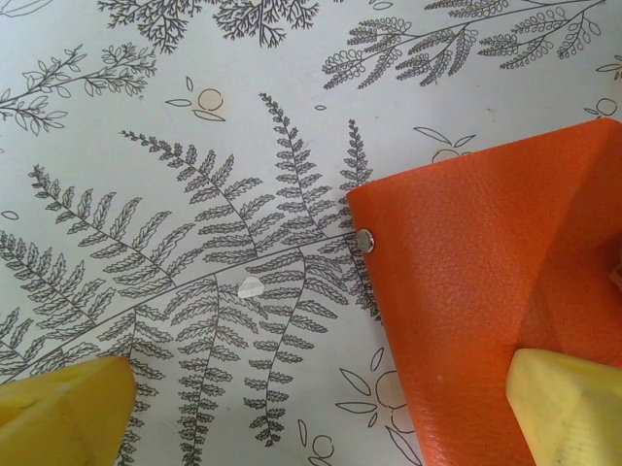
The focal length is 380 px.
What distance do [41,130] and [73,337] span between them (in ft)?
0.208

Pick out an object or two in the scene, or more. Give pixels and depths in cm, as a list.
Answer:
- small pale chip (252, 285): 10.8 cm
- metal snap (365, 241): 10.0 cm

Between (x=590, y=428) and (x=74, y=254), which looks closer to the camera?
(x=590, y=428)

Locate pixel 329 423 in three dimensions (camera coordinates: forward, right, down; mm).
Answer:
(102, 4, 52)

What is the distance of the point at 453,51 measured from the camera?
117 mm

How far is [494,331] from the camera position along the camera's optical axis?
92mm

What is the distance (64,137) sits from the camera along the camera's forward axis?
0.374ft

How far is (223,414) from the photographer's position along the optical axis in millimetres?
103

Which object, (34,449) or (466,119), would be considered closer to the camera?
(34,449)

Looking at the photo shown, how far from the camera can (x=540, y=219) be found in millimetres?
94

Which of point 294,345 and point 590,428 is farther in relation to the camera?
point 294,345

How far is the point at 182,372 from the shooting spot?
104 mm

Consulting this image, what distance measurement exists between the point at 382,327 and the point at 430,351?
0.053 feet

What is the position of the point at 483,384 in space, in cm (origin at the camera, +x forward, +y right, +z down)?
(9.1, 4.1, 3.7)

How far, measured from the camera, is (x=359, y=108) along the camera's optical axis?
11.4cm

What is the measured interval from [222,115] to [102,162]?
3.9 centimetres

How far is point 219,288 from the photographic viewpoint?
4.23 inches

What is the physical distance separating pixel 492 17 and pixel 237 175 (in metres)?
0.094
